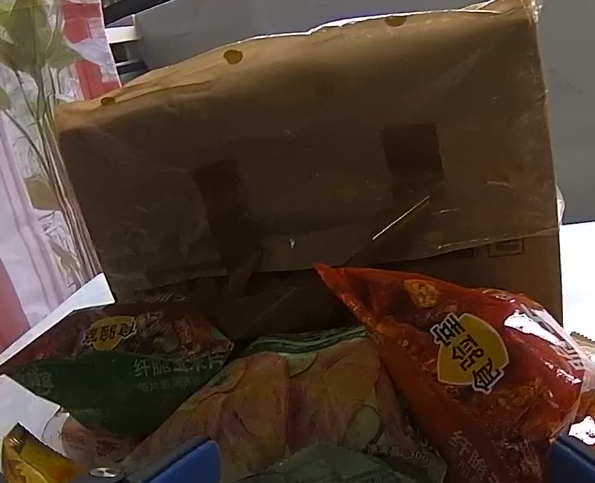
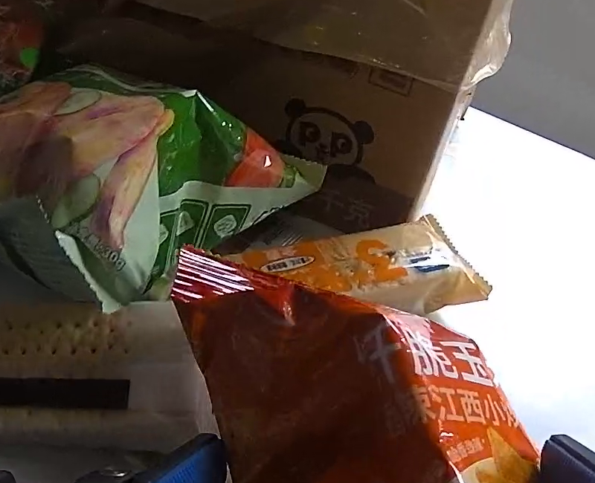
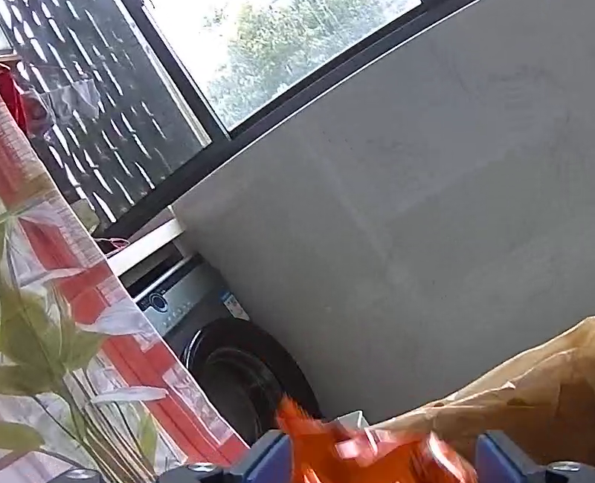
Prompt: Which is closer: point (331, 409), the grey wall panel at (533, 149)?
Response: grey wall panel at (533, 149)

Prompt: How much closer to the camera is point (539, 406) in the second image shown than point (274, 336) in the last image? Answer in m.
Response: 1.371

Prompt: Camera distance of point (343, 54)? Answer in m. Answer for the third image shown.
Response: 1.431

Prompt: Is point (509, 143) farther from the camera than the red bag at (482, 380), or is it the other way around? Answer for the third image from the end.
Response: point (509, 143)

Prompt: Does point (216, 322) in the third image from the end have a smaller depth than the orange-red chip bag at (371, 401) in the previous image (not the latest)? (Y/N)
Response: N

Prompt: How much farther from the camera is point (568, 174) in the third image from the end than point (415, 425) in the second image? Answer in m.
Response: 1.420

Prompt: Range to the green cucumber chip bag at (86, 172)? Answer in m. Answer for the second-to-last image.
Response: 0.159

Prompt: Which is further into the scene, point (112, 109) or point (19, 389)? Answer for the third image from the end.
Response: point (19, 389)

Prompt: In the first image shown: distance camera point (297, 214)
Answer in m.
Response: 0.310

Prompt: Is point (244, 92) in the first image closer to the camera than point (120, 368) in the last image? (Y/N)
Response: Y

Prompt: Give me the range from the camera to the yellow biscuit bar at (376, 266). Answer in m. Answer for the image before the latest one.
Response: 0.234

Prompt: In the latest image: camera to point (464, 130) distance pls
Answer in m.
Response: 1.279

